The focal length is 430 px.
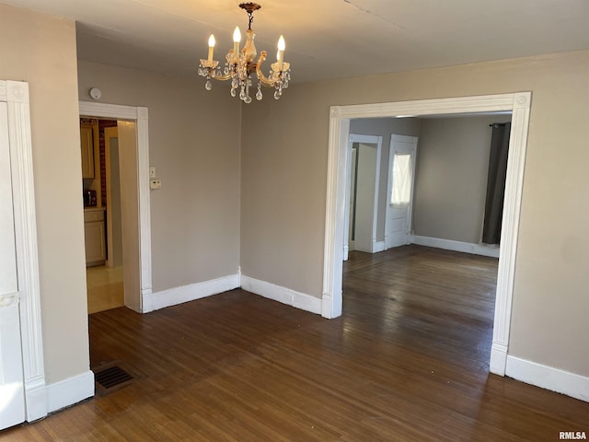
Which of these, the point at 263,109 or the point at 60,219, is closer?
the point at 60,219

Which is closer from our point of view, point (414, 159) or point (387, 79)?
point (387, 79)

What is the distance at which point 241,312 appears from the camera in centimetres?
471

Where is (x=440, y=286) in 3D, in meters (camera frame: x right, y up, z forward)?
(2.02, -0.91, 5.89)

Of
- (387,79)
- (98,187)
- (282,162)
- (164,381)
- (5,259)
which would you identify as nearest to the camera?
(5,259)

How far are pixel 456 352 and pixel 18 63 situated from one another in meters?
3.99

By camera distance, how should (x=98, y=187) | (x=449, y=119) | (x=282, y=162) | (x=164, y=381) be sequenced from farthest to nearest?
(x=449, y=119), (x=98, y=187), (x=282, y=162), (x=164, y=381)

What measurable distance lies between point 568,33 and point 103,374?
3.99 meters

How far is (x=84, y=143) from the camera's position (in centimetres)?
629

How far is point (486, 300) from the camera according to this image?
532 centimetres

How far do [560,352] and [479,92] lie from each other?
6.83 ft

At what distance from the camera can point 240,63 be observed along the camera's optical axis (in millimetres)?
2123

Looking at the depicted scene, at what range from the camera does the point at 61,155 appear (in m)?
2.69

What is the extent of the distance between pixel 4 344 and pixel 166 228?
7.42 feet

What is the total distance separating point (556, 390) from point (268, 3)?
3350mm

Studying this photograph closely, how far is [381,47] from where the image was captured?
120 inches

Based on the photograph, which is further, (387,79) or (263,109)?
(263,109)

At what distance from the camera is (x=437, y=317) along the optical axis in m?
4.74

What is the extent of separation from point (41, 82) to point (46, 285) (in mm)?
1261

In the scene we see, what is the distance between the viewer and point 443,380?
3357 millimetres

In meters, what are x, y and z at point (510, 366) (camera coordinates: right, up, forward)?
(1.73, -1.16, 3.40)

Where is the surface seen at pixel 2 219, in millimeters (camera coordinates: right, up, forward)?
(-1703, 8, 2479)

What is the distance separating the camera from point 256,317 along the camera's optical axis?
4.59m
